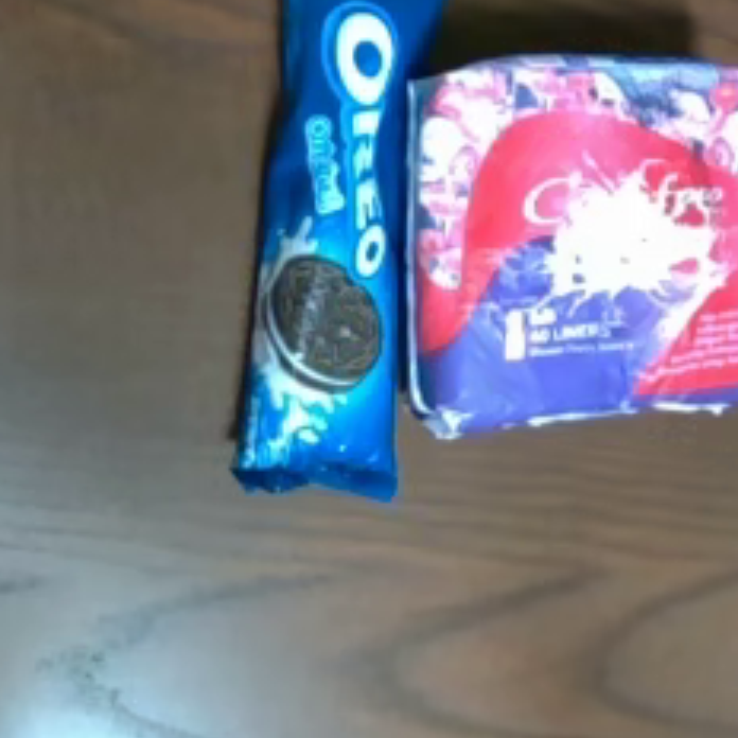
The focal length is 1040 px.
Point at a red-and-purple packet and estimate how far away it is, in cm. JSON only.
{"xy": [583, 157], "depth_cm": 33.7}
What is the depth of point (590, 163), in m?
0.338
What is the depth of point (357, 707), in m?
0.394
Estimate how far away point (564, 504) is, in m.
0.416
